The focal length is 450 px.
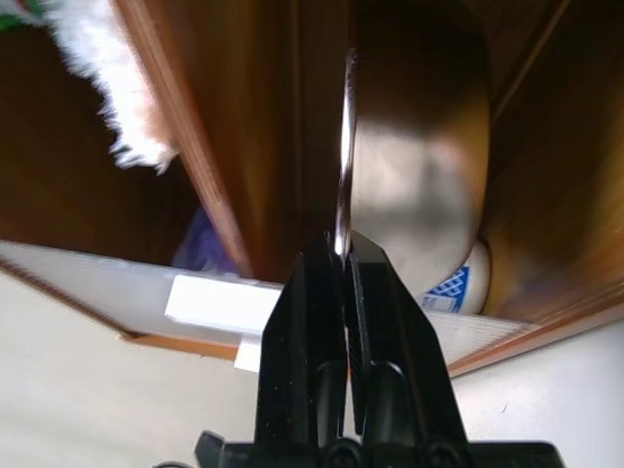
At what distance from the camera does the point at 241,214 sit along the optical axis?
0.683 feet

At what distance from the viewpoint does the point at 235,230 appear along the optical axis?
0.208m

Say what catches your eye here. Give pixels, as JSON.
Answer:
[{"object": "white bottle", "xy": [452, 284]}, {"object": "box", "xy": [200, 247]}]

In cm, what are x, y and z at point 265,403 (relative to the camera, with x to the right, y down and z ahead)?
(-0.7, 2.5, 6.8)

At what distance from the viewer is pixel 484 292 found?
29.3 centimetres

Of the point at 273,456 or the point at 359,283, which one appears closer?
the point at 273,456

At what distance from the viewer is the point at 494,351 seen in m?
0.258

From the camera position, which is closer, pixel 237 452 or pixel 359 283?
pixel 237 452

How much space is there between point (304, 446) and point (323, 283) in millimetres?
32

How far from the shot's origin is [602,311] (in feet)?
0.566

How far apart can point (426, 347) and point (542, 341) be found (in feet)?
0.580

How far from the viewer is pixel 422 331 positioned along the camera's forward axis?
0.077m

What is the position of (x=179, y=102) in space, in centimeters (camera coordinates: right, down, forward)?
(-3.9, -3.9, 13.1)

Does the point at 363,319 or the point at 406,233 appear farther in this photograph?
the point at 406,233

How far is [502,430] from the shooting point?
258 millimetres

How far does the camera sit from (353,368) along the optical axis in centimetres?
7.8

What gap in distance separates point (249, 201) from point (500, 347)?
160 mm

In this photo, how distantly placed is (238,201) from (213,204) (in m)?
0.016
